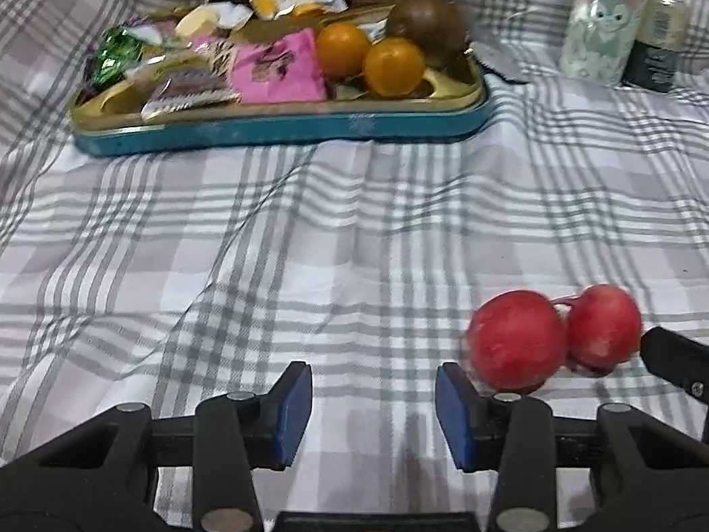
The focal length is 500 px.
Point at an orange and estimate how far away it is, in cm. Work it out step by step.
Location: (392, 71)
Edge pixels: (363, 67), (425, 67)
Size in the image = 425 - 363 = 62 px
Physical size: about 3.8 cm
Depth = focal length * physical size / size in the image = 500 * 3.8 / 62 = 30.6 cm
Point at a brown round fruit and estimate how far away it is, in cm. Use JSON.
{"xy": [433, 22], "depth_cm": 32.6}
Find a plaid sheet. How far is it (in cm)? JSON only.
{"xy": [22, 283], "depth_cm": 22.7}
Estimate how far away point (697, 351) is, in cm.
14.4
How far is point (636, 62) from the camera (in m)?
0.40
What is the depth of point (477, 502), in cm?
17.3
